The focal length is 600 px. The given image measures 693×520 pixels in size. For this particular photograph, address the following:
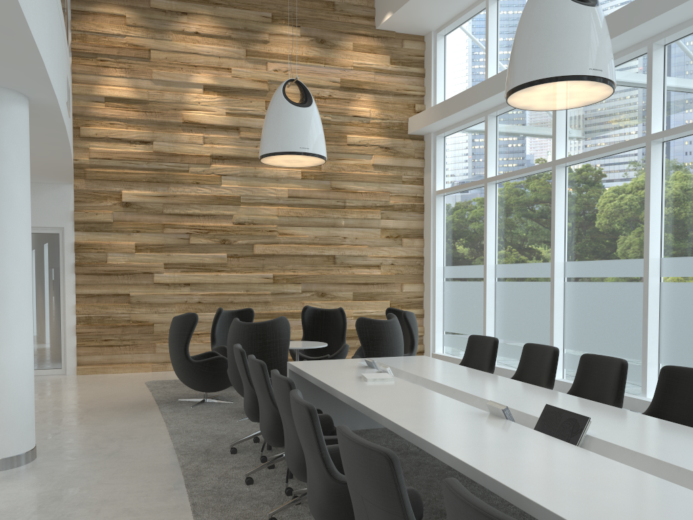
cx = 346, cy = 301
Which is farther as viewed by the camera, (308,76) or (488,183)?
(308,76)

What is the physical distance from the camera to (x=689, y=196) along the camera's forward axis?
6.55 m

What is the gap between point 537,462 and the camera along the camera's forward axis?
266cm

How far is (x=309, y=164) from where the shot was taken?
799cm

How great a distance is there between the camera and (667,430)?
10.6 feet

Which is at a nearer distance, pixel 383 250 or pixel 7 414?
pixel 7 414

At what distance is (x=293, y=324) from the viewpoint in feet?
35.4

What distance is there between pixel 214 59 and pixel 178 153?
5.74ft

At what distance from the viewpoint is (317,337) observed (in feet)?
30.7

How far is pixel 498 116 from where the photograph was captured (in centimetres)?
973

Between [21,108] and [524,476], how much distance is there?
4846mm

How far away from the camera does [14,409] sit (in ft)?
16.2

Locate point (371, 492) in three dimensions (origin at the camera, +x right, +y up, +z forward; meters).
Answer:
(0.09, -0.68, 2.14)

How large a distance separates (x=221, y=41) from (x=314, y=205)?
3.18 m

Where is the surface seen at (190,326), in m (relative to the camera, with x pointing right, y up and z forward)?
(-1.86, -0.30, 7.15)

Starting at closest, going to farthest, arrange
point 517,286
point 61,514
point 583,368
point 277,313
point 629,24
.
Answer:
point 61,514 < point 583,368 < point 629,24 < point 517,286 < point 277,313

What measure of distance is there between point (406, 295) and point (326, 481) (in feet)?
28.7

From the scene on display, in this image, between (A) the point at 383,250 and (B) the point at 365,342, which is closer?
(B) the point at 365,342

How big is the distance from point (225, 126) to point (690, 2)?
702 cm

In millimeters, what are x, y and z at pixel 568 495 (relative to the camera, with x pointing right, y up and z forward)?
(836, -730, 2256)

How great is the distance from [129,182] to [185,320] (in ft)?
12.7

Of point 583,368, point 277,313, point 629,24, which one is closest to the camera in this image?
point 583,368

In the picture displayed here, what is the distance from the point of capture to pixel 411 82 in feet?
37.0
